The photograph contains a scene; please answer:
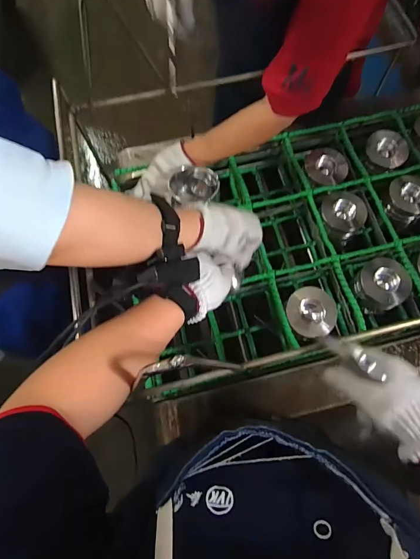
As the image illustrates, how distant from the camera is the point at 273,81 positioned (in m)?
0.57

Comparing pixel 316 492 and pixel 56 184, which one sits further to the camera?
pixel 56 184

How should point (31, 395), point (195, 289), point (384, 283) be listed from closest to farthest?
point (31, 395) < point (195, 289) < point (384, 283)

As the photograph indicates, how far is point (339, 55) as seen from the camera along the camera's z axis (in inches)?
21.10

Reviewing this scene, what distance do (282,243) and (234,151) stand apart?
0.24 meters

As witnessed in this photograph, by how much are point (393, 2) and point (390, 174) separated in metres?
0.74

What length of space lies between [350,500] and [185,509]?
0.388 ft

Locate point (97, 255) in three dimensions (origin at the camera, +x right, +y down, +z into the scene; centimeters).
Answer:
(-10.9, -2.4, 32.7)

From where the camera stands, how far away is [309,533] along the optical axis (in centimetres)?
22.3

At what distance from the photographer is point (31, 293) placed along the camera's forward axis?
1.792 feet

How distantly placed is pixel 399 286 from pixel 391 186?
0.22m

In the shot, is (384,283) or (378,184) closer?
(384,283)

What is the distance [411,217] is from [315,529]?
68.7 cm

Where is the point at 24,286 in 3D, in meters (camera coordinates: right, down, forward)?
(-0.288, 0.011, 0.531)

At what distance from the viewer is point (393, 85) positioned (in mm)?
970

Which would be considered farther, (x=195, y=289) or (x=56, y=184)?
(x=195, y=289)

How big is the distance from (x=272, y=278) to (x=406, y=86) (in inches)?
31.06

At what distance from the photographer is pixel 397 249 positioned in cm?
64.5

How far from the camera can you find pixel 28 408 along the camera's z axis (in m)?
0.28

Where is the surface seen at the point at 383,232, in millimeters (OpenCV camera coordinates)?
(362, -98, 688)

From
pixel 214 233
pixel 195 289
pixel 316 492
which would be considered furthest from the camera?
pixel 214 233

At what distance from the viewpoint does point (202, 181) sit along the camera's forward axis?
0.65m

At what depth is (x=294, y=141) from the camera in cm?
80.4
